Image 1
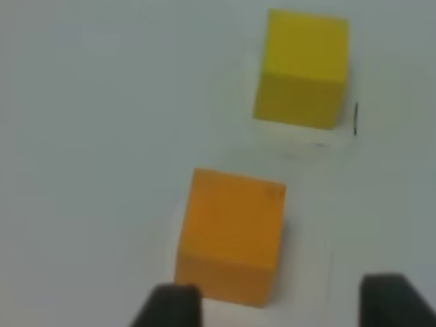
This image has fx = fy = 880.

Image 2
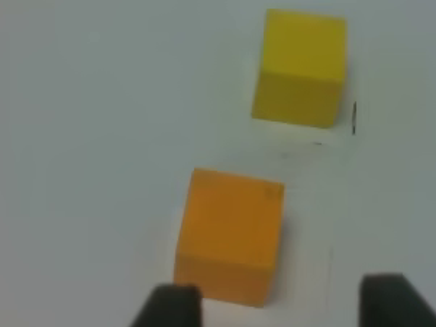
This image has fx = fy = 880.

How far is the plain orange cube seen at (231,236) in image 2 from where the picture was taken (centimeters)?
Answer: The plain orange cube seen at (231,236) in image 2 appears at a camera distance of 35.4 cm.
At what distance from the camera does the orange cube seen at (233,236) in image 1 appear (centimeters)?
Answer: Seen from the camera, the orange cube seen at (233,236) in image 1 lies at a depth of 35.4 cm.
